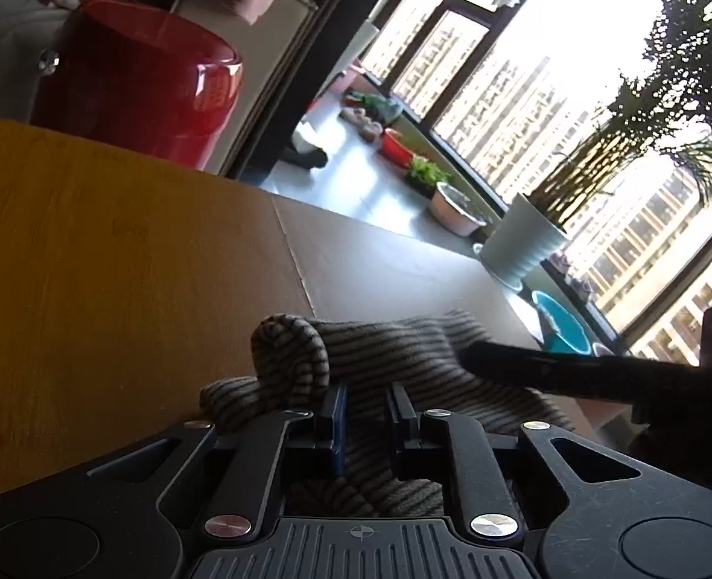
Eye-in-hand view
Q1. Which of the spot at pixel (384, 294) and the spot at pixel (626, 169) is the camera farther from?
A1. the spot at pixel (626, 169)

Q2. Which of these two is further from the camera: the spot at pixel (335, 115), the spot at pixel (381, 182)?
A2. the spot at pixel (335, 115)

Q3. From this vantage point, how far off is the spot at pixel (347, 175)?
A3. 2.1m

Q4. What's the camera depth reading for the spot at pixel (665, 102)?
A4. 1.5m

Q5. What's the z-distance of the spot at pixel (490, 192) from the camera?
A5. 2.5m

Q6. Can you estimate how far the spot at pixel (490, 192) is from the spot at pixel (335, 115)?
A6. 1.1m

